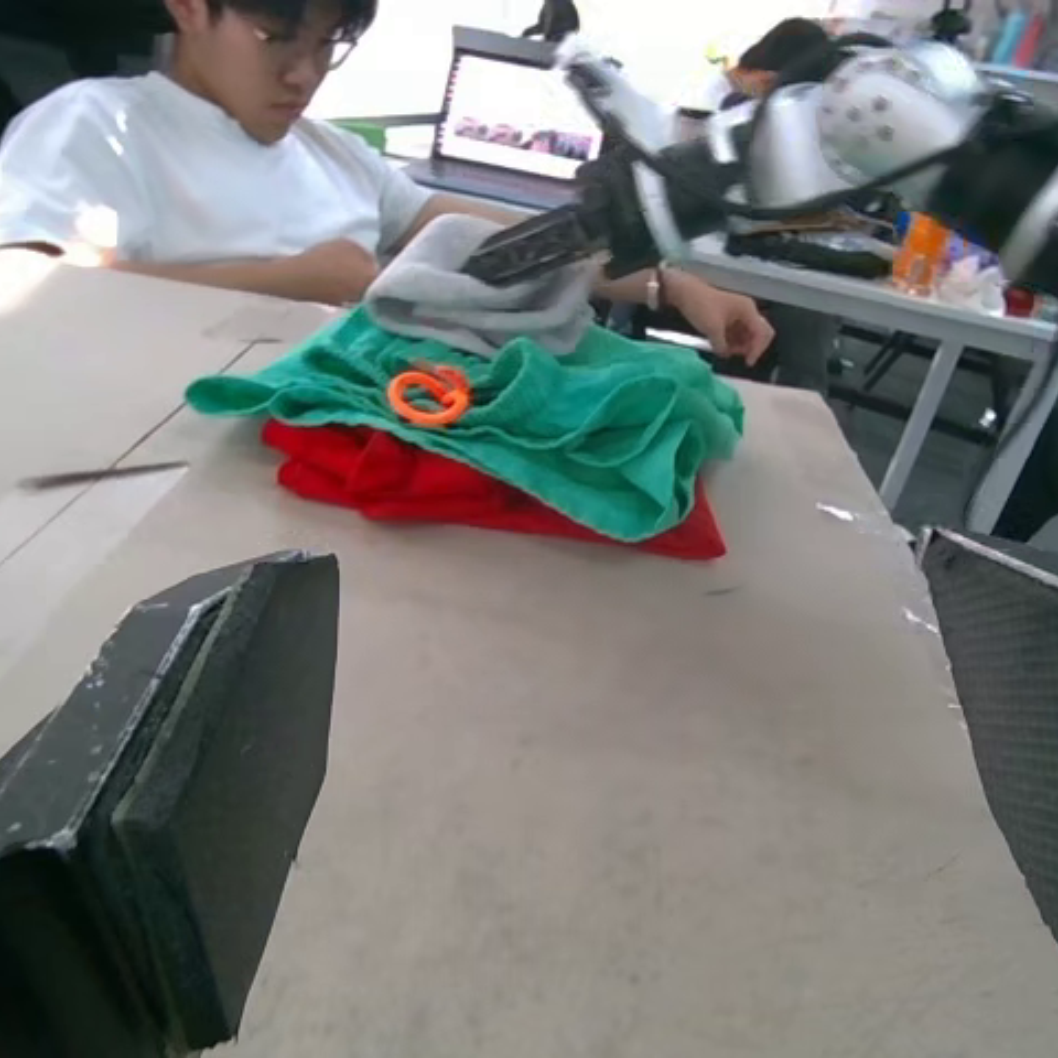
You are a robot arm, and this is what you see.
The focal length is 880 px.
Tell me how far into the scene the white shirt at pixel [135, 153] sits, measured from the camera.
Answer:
About 83.2 cm
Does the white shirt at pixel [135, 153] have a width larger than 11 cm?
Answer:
Yes
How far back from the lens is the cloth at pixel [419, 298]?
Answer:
About 44.4 cm
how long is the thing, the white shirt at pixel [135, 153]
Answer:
About 49.0 cm
